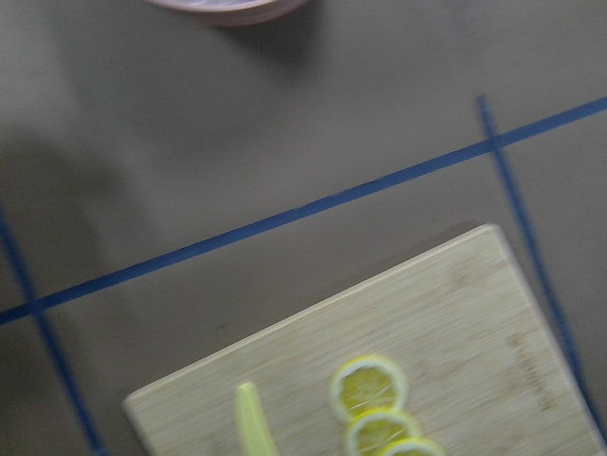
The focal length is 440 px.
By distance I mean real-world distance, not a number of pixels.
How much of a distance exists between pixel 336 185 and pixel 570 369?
24.8cm

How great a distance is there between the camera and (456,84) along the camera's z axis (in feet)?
1.155

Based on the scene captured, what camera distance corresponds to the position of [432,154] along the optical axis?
354 mm

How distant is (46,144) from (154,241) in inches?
4.44

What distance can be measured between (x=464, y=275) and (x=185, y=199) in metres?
0.231

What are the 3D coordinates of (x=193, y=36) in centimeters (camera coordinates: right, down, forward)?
(-8.7, -15.2, 34.5)

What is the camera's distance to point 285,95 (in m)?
0.349

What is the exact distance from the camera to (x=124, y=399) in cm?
35.5

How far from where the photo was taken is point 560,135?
0.357 metres

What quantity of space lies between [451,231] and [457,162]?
5.5cm

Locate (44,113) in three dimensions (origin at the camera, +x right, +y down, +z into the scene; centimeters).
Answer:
(-20.4, -9.2, 34.5)

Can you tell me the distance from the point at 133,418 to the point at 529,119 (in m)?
0.393

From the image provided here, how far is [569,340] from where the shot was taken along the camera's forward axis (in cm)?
36.5

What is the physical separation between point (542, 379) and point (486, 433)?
0.063 metres

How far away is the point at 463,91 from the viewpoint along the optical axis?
0.352 metres

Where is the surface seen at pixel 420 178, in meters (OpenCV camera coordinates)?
(0.094, -0.042, 0.356)

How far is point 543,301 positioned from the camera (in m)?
0.363

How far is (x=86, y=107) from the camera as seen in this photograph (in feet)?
1.134
